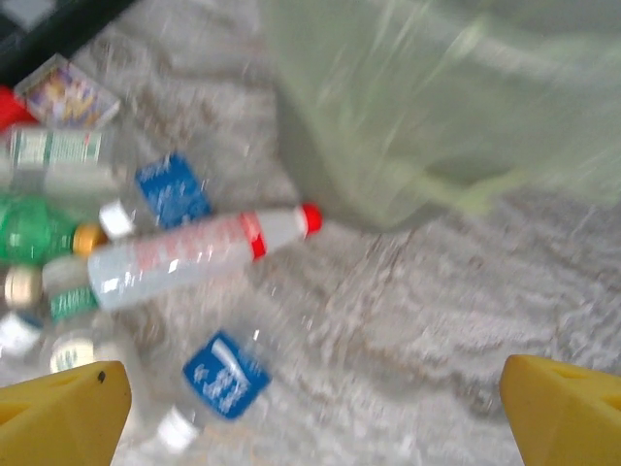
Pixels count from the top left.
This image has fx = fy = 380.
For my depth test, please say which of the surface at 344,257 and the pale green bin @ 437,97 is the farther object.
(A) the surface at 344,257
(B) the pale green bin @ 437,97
A
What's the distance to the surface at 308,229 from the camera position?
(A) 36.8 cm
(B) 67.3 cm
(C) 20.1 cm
A
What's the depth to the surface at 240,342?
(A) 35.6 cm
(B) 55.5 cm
A
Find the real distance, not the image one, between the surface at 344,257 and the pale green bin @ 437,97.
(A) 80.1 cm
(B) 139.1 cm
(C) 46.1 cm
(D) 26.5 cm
D
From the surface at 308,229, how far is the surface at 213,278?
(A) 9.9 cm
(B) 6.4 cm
A
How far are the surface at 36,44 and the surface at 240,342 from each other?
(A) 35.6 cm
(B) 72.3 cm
A
